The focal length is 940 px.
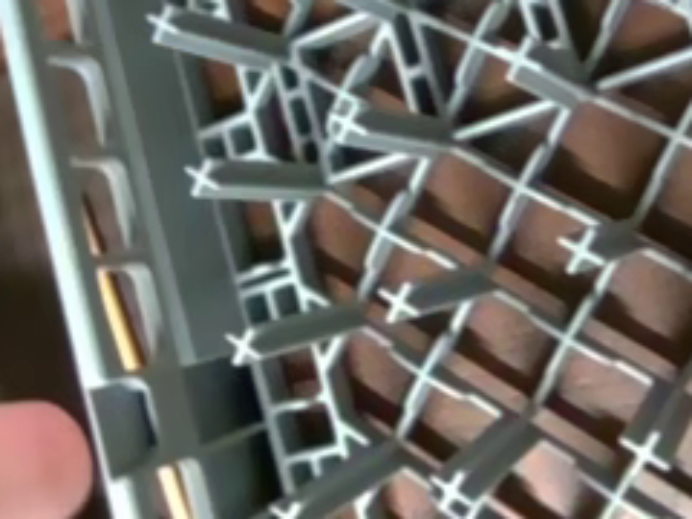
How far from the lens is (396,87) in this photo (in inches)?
13.65

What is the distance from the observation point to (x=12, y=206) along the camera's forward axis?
441 mm

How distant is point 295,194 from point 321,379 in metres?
0.072

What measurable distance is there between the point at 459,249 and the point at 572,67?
0.077 metres

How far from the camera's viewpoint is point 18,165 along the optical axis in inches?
17.26

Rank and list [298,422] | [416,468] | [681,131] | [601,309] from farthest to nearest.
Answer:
[298,422]
[416,468]
[601,309]
[681,131]

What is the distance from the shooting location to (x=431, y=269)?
13.72 inches

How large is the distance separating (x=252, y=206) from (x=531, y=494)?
15.2 cm

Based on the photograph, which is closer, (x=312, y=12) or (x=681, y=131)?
(x=681, y=131)

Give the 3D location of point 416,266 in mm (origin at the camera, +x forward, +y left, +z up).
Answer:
(350, -26, -2)

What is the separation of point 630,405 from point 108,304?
0.591 feet

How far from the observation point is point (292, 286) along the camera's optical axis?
1.218 feet

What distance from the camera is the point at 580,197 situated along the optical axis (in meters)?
0.327

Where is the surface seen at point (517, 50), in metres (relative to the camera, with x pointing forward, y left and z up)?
(0.321, -0.059, 0.073)

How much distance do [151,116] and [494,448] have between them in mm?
177

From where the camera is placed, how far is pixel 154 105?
360 mm

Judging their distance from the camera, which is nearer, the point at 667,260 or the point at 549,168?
the point at 667,260

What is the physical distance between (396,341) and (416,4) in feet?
0.408

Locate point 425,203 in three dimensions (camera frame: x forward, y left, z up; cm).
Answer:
(35.0, -3.0, 2.1)

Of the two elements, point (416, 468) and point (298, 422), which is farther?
point (298, 422)

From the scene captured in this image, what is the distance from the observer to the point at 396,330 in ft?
1.169

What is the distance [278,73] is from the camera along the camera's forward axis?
360 millimetres

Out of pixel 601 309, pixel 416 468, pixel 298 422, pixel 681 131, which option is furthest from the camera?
pixel 298 422
